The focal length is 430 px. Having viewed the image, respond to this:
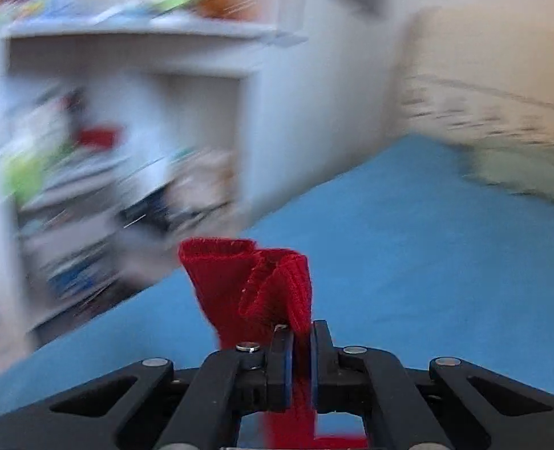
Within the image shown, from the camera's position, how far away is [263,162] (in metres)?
0.914

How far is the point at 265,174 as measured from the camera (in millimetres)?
938

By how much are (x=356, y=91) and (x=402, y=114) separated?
25.9 centimetres

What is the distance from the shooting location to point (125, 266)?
105.7cm

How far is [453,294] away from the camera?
1.581 ft

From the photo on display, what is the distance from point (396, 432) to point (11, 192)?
2.792 ft

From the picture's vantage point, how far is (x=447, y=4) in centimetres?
143.6

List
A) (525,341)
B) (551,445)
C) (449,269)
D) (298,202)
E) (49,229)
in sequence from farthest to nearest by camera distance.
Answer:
(49,229) > (298,202) > (449,269) > (525,341) > (551,445)

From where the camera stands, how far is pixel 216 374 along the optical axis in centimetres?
9.1

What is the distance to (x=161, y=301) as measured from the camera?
1.299 feet

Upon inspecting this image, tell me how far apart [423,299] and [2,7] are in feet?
2.907

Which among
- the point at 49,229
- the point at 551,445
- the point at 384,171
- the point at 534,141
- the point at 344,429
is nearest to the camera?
the point at 551,445

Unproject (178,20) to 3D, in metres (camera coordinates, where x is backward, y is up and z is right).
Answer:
(-0.686, 0.366, -0.180)

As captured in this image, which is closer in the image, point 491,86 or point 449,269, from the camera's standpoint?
point 449,269

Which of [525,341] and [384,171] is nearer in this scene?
[525,341]

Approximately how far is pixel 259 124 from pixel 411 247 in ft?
1.384

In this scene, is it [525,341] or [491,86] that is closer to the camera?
[525,341]

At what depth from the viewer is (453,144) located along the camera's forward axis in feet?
4.854

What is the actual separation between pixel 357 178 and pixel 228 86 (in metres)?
0.343

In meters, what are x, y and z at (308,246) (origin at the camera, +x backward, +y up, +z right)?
(-0.546, -0.027, 0.041)

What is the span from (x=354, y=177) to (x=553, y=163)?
2.230 ft

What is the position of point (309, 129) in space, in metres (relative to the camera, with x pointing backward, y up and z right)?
(-1.113, 0.255, 0.085)

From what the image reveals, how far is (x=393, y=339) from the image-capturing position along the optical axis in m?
0.389
